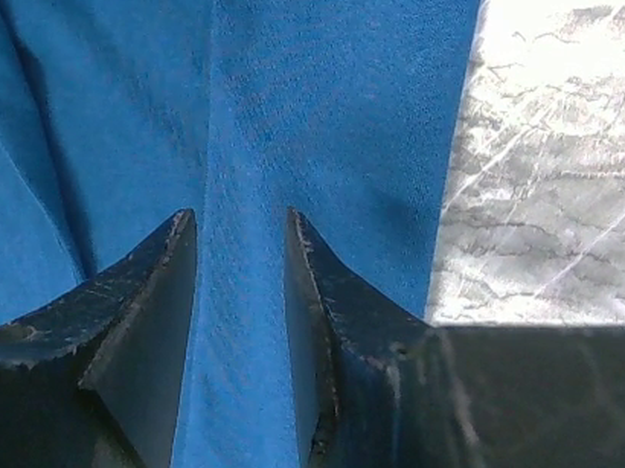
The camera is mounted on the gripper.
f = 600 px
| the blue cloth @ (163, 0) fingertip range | 0.08m |
